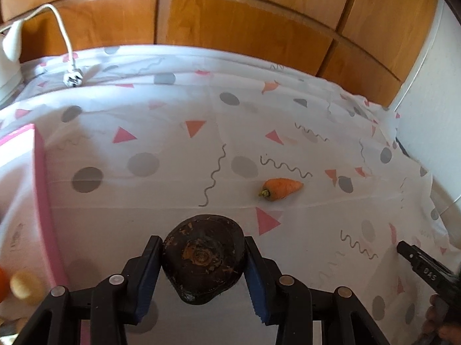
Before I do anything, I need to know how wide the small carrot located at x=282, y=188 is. Approximately 2.0 cm.
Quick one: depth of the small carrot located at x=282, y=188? Approximately 17.9 cm.
